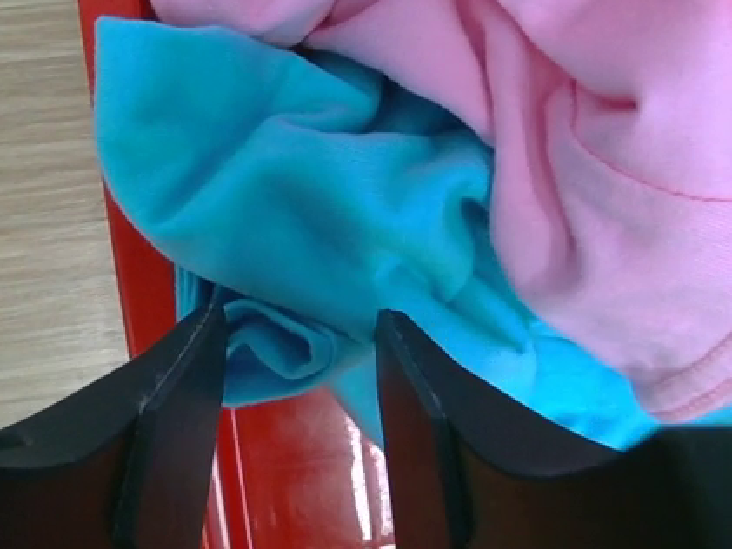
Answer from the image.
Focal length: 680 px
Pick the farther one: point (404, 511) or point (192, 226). Point (192, 226).
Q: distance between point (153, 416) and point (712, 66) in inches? 4.1in.
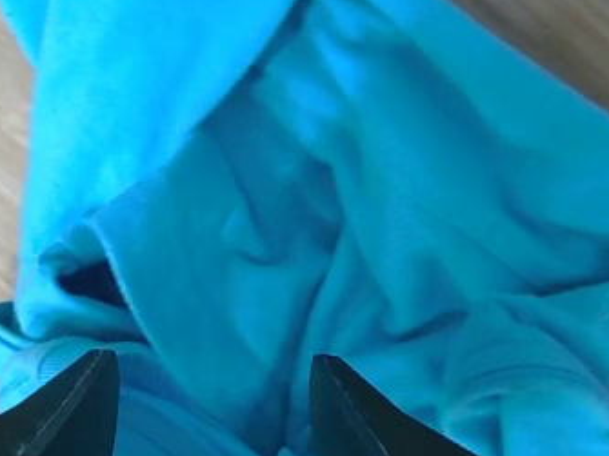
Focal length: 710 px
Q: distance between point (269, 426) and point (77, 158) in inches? 3.5in.
